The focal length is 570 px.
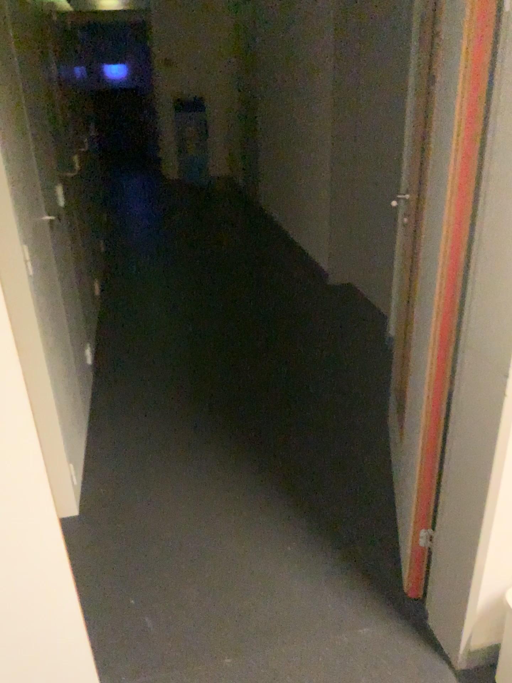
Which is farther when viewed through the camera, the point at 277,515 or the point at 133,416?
the point at 133,416

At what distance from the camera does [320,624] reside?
163 centimetres

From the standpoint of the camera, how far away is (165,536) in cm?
196

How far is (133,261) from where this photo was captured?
4707 millimetres

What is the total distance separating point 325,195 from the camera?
415cm

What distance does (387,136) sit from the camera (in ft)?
10.5

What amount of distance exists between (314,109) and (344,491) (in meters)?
2.88

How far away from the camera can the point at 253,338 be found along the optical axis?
3.38 meters

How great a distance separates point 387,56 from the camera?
3074 millimetres

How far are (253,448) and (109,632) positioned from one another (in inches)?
37.6

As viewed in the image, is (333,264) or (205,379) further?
(333,264)

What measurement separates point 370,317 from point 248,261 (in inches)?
57.1

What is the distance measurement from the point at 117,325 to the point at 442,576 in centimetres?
260

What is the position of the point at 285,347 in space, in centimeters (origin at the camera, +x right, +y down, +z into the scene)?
(17, 7, 327)

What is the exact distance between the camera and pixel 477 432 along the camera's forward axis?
1240 millimetres

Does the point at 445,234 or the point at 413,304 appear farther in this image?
the point at 413,304

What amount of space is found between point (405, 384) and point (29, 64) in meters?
1.98

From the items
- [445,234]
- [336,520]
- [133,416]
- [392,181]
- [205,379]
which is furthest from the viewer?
[392,181]

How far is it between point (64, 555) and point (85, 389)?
1.50m

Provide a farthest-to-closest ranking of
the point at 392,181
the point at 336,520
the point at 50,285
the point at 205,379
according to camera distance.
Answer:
the point at 392,181 → the point at 205,379 → the point at 50,285 → the point at 336,520

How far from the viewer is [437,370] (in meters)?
1.38

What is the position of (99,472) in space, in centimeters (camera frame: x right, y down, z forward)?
(-62, 55, 228)

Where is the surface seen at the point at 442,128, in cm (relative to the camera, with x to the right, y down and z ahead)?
(44, -48, 134)
